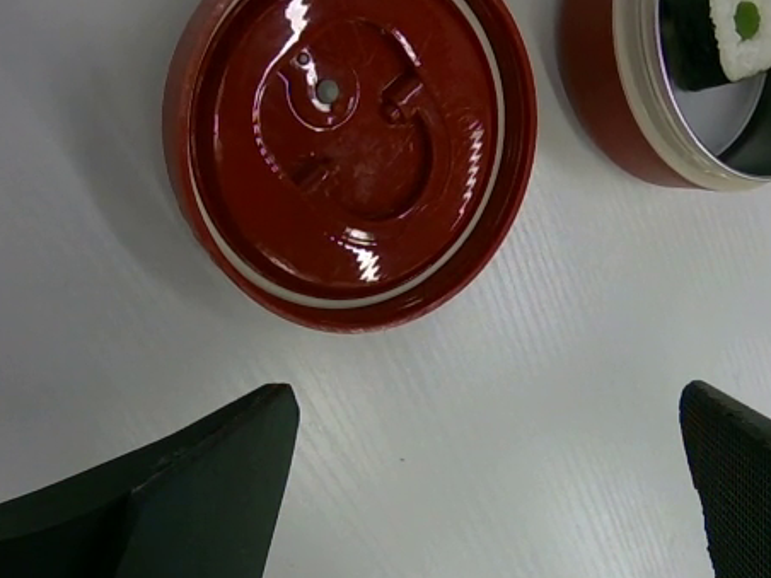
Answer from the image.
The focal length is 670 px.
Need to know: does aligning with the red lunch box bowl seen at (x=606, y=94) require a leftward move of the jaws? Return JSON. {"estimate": false}
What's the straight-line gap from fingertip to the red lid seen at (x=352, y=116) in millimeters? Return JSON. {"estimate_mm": 100}
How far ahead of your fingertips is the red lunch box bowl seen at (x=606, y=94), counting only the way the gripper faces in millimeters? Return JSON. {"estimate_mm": 121}
